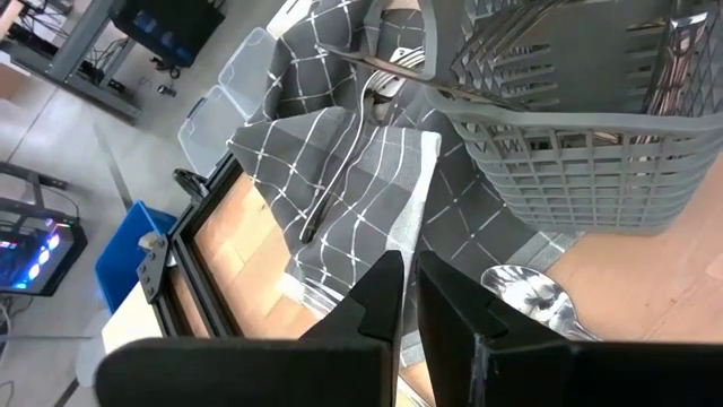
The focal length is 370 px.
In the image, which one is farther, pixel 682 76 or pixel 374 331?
pixel 682 76

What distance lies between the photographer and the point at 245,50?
1.744 m

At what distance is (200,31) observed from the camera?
2521 millimetres

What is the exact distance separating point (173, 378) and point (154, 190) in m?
2.567

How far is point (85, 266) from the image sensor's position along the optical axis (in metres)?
2.381

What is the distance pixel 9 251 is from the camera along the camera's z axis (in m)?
2.312

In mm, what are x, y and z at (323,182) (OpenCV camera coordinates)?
(-37, -22, 326)

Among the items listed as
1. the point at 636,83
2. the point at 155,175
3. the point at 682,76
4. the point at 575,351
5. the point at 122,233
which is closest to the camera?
the point at 575,351

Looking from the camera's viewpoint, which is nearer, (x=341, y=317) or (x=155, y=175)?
(x=341, y=317)

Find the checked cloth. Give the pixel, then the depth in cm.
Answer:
(362, 170), 30.5 cm

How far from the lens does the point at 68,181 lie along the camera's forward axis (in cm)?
300.7

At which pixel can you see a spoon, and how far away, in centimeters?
(531, 304), 22.5 centimeters

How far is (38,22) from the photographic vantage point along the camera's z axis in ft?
7.919

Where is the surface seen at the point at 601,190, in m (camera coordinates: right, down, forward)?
(0.107, -0.007, 0.164)

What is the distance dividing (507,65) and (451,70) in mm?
62

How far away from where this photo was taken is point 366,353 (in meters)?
0.035

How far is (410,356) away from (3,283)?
120.81 inches

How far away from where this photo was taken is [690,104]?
5.60 inches

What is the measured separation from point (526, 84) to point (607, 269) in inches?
4.87
